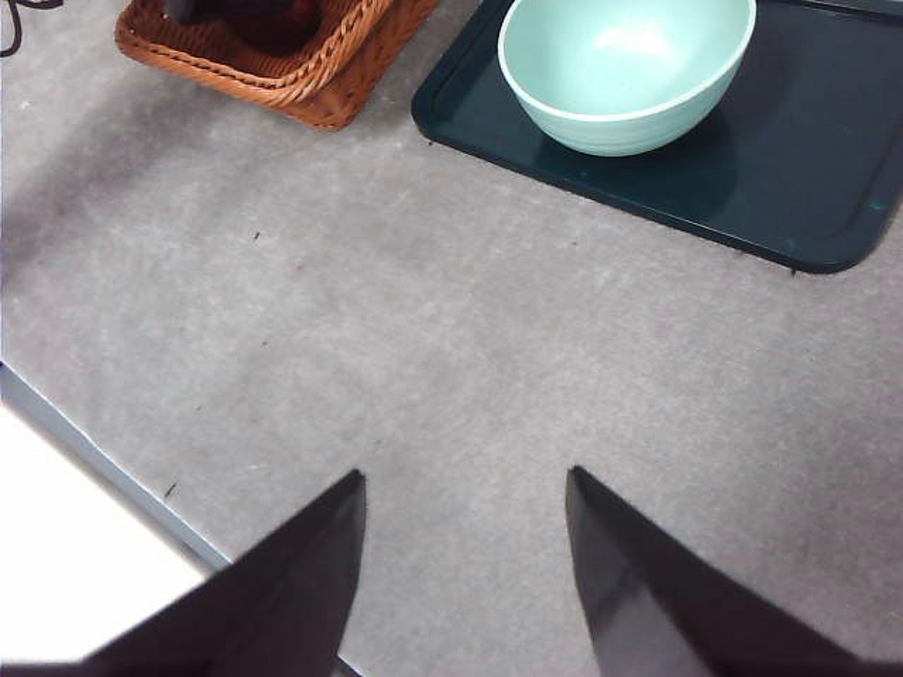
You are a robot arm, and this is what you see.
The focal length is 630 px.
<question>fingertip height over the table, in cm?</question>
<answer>~16.7 centimeters</answer>
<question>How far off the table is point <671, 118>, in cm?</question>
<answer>~5.0 centimeters</answer>
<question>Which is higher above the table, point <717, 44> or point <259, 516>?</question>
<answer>Point <717, 44></answer>
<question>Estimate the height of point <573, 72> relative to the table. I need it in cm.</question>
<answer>~1.6 centimeters</answer>
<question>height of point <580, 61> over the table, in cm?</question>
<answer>~1.5 centimeters</answer>
